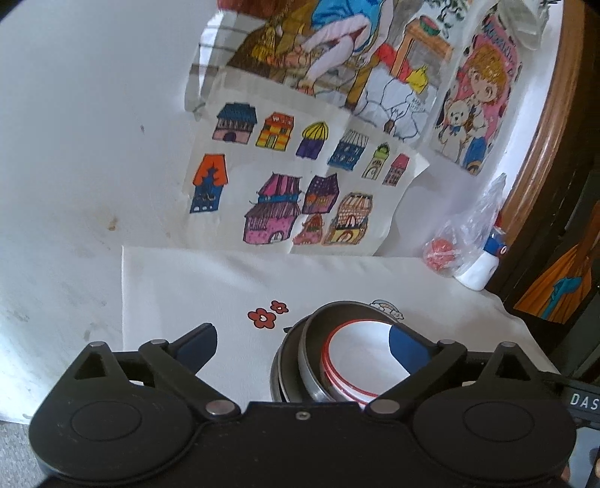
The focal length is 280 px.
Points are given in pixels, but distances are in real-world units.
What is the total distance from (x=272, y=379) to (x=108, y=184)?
27.3cm

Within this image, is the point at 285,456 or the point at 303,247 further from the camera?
the point at 303,247

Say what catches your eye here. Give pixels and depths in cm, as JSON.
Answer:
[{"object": "steel bowl", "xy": [315, 338], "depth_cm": 22.4}]

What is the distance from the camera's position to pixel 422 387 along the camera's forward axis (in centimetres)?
6.7

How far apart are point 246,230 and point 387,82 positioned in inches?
11.77

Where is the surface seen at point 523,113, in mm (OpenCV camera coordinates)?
(590, -392, 498)

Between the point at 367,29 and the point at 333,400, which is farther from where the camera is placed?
the point at 367,29

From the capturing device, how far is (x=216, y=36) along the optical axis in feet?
0.69

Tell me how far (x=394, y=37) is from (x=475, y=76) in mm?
234

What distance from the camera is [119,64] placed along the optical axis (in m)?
0.18

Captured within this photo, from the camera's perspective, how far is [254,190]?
354 mm

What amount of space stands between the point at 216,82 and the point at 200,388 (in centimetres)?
29.6

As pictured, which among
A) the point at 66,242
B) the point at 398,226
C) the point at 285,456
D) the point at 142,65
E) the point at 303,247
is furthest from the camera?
the point at 398,226

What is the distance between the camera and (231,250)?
0.39 meters

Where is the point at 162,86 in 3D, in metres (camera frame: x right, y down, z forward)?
(-0.146, -0.180, 0.225)

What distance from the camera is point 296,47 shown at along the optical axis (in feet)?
0.84

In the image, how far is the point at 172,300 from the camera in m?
0.27

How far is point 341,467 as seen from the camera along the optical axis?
4.2 cm
